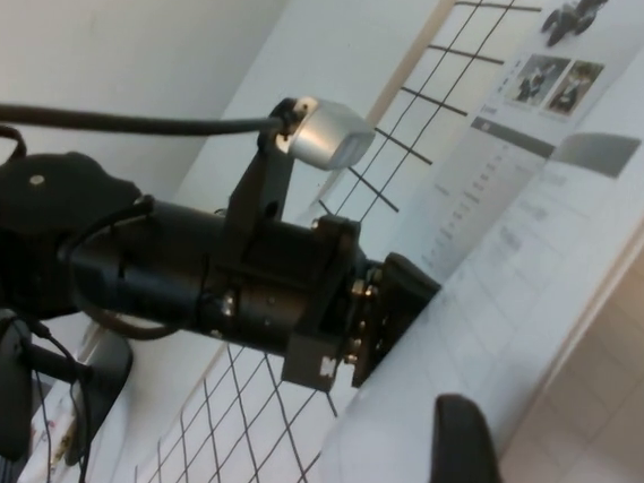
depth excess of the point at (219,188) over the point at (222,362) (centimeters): 31.0
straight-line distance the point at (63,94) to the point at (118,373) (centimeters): 50.6
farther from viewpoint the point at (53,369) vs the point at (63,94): point at (63,94)
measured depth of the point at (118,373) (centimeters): 89.3
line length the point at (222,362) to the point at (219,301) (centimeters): 35.7
